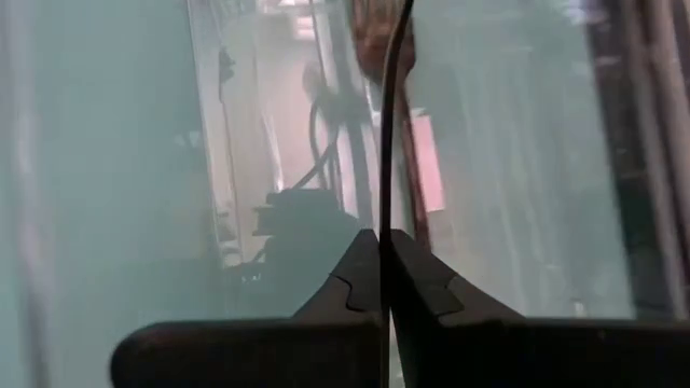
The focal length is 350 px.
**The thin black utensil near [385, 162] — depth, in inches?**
5.8 inches

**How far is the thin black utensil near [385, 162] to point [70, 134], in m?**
0.122 metres

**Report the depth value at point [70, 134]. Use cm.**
13.1 centimetres

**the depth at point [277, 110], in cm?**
14.4 centimetres

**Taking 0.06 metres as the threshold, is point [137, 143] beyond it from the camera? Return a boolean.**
True

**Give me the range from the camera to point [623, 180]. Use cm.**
16.0 centimetres

